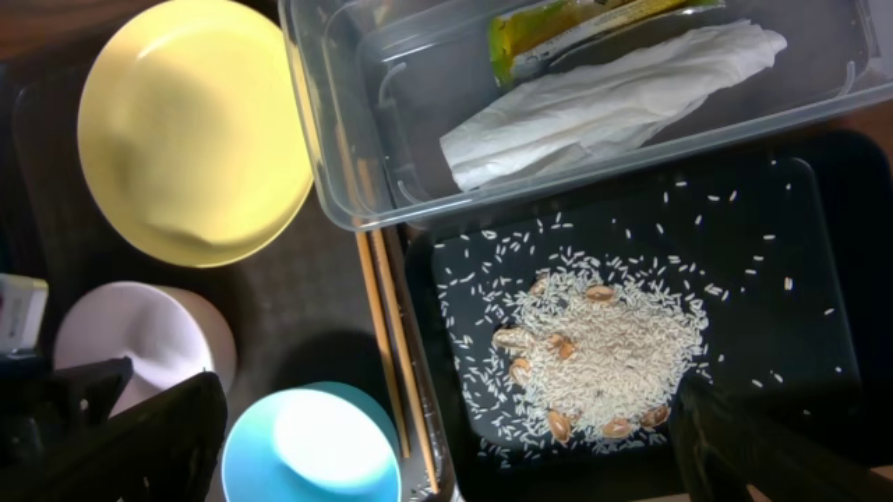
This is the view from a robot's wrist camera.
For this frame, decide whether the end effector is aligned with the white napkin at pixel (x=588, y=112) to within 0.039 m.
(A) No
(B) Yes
A
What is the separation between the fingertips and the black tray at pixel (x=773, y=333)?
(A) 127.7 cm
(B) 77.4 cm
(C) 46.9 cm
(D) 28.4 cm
D
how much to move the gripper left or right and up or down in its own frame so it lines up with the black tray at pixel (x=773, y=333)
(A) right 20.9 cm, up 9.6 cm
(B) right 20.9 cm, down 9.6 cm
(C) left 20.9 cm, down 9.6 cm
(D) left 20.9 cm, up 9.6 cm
B
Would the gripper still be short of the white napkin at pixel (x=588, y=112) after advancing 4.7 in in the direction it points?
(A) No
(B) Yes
B
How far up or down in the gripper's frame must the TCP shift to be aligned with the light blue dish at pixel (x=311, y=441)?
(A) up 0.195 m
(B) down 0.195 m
B
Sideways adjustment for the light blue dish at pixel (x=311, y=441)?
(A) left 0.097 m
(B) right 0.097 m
A
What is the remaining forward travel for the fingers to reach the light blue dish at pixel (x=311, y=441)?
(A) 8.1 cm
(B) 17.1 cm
B
